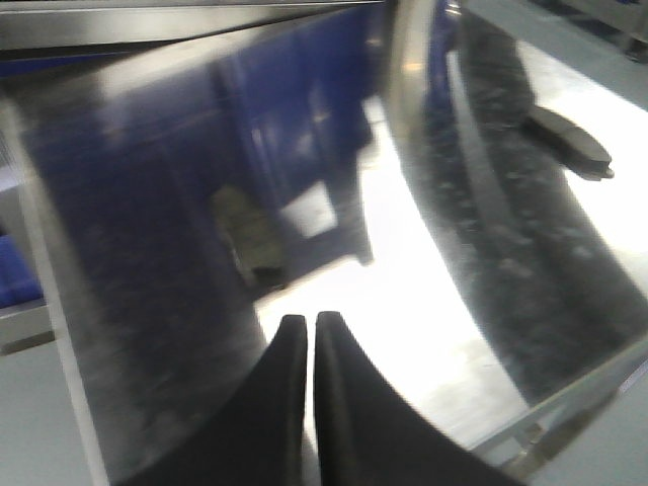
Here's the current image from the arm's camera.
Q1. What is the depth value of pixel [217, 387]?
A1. Pixel [217, 387] sits about 12.3 inches away.

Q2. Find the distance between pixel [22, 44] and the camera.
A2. 21.3 inches, roughly.

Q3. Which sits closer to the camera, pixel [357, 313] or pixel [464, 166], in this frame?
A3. Pixel [357, 313], it seems.

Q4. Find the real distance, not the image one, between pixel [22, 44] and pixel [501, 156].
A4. 20.2 inches

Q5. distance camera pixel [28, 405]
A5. I'd say 44.8 inches.

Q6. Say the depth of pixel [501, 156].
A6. 19.2 inches or so.

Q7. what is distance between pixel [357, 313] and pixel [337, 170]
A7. My estimate is 6.2 inches.

